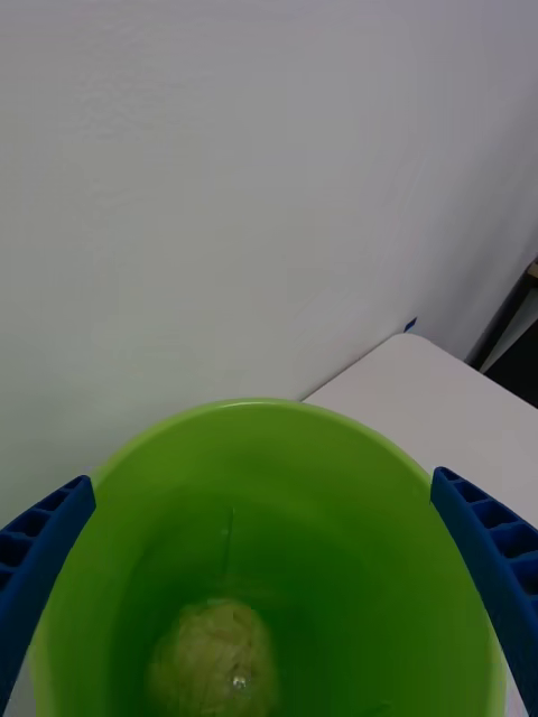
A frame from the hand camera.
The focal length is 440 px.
In terms of distance to the camera, between pixel 55,129 and pixel 290,206 the larger belongs to pixel 290,206.
In terms of distance to the camera, between pixel 253,570 and pixel 121,529 the larger belongs to pixel 253,570.
In terms of distance to the camera, between pixel 363,413 and pixel 277,493 the larger belongs to pixel 363,413.
Along the camera's viewing axis, pixel 269,393 is 18.2in out.
The segment joining pixel 121,529 and pixel 269,393 has a length of 10.7in.
The distance separating pixel 277,493 and pixel 253,570 is roughly 2.6in.
